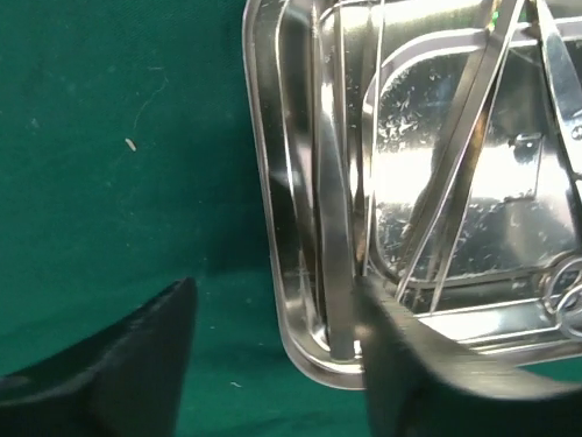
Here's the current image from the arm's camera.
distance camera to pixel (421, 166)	153 mm
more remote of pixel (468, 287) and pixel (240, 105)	pixel (468, 287)
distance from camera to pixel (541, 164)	156 mm
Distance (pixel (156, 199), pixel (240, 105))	43 mm
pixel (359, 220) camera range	160 mm
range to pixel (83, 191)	152 mm
